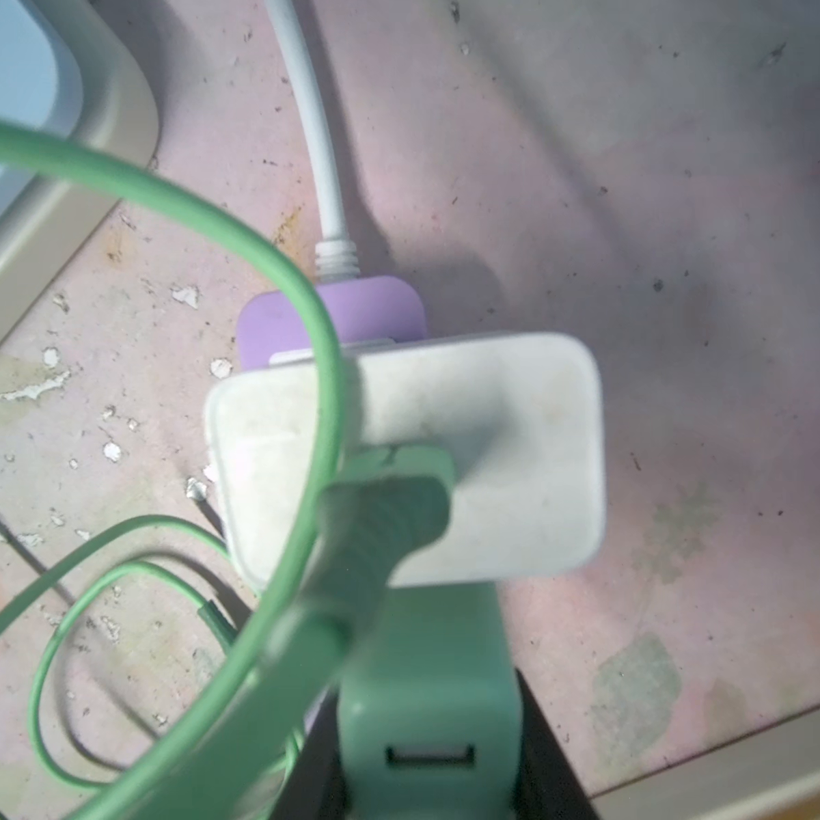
where's the square white charger block from the tool tip, lateral vertical and depth
Measure in mm.
right by 11, up by 61 and back by 2
